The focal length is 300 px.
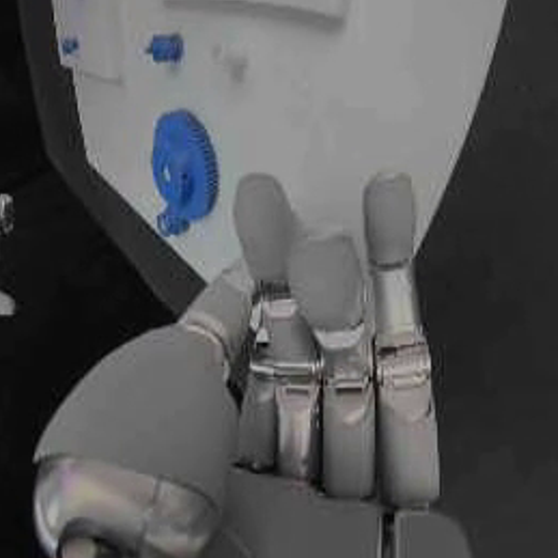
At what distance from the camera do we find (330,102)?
0.11 meters

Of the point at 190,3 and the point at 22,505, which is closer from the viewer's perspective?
the point at 190,3

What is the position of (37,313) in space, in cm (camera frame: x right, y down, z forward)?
(-57.8, 6.0, 54.2)

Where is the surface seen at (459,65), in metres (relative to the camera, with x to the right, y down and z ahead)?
(0.059, -0.054, 0.076)

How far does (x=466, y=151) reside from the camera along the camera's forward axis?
0.09 meters

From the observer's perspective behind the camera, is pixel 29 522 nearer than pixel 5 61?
Yes

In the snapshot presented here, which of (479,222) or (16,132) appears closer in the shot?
(479,222)

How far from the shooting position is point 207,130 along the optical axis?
159 millimetres

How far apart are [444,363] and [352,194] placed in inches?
3.04

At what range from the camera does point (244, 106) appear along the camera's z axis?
13.6 cm

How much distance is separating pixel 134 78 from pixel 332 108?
16.0 cm

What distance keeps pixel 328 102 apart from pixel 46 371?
65.5cm

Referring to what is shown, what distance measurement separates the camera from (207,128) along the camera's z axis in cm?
15.8

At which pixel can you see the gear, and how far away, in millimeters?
(182, 171), 162 millimeters

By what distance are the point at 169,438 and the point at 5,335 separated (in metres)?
0.77

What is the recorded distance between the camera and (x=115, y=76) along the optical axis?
181mm

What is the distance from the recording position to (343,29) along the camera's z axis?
3.66 inches

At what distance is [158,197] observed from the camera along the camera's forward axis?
0.767ft
